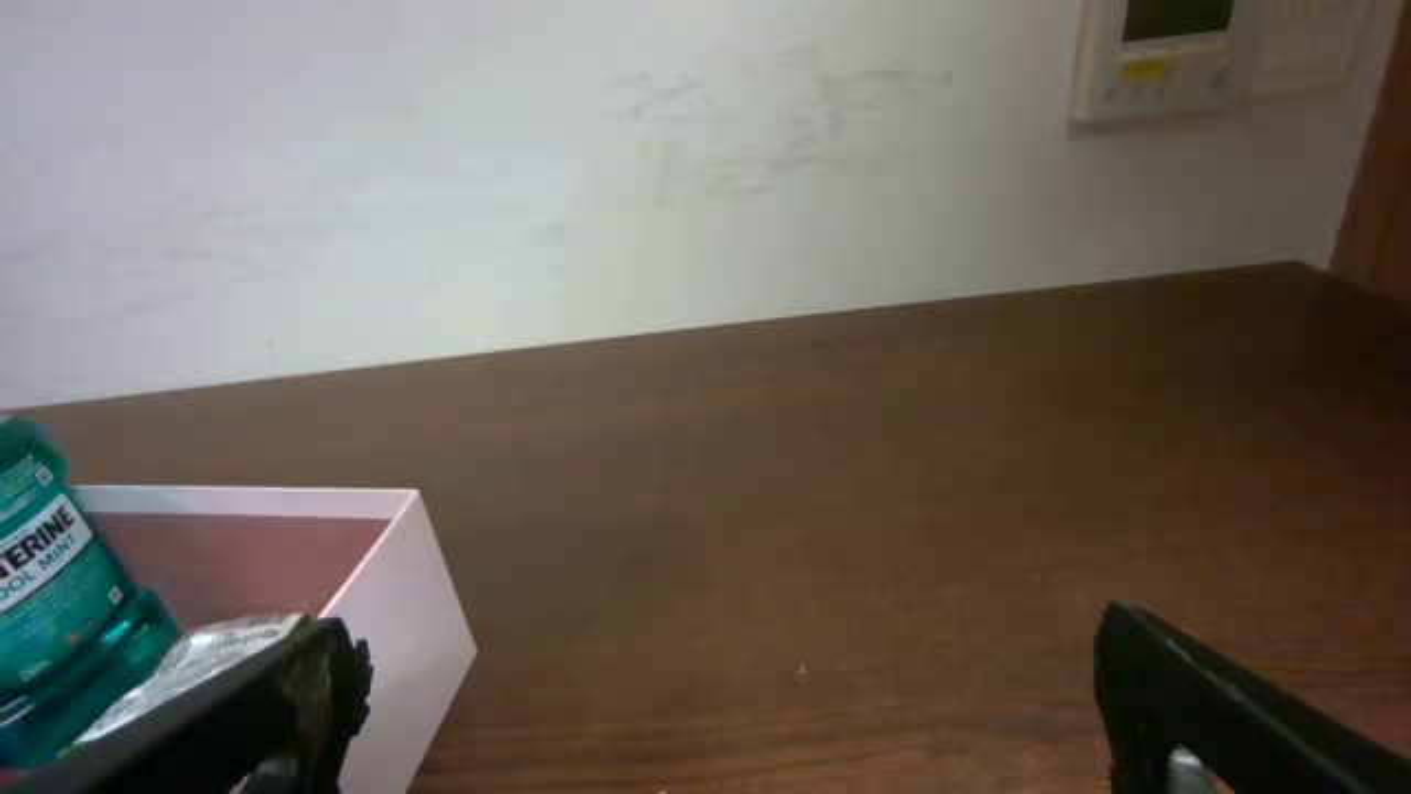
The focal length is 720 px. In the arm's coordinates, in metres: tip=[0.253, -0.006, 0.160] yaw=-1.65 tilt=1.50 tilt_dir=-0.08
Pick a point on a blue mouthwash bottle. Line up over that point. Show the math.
Blue mouthwash bottle: at (84, 627)
Where the gripper would land: below the image
Gap right in the image ≈ -0.271 m
Gap up in the image ≈ 0.146 m
Image right, in the arm's axes = (cos(yaw), sin(yaw)) = (cos(-1.65), sin(-1.65)) = (-0.079, -0.997)
Image up, in the arm's axes = (-sin(yaw), cos(yaw)) = (0.997, -0.079)
Move = gap right × image right + gap up × image up = -0.271 × (-0.079, -0.997) + 0.146 × (0.997, -0.079) = (0.167, 0.259) m
Goal = tip + move = (0.253, -0.006) + (0.167, 0.259) = (0.420, 0.253) m
Distance to move = √(0.167² + 0.259²) = 0.308 m
Already lined up (within 0.02 m)? 0.308 ≥ 0.02, so no
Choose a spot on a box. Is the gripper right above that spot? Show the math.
Box: at (325, 552)
Where the gripper would land: below the image
Gap right in the image ≈ -0.173 m
Gap up in the image ≈ 0.168 m
Image right, in the arm's axes = (cos(yaw), sin(yaw)) = (cos(-1.65), sin(-1.65)) = (-0.079, -0.997)
Image up, in the arm's axes = (-sin(yaw), cos(yaw)) = (0.997, -0.079)
Move = gap right × image right + gap up × image up = -0.173 × (-0.079, -0.997) + 0.168 × (0.997, -0.079) = (0.181, 0.159) m
Goal = tip + move = (0.253, -0.006) + (0.181, 0.159) = (0.434, 0.153) m
Distance to move = √(0.181² + 0.159²) = 0.241 m
Lined up (within 0.02 m)? 0.241 ≥ 0.02, so no
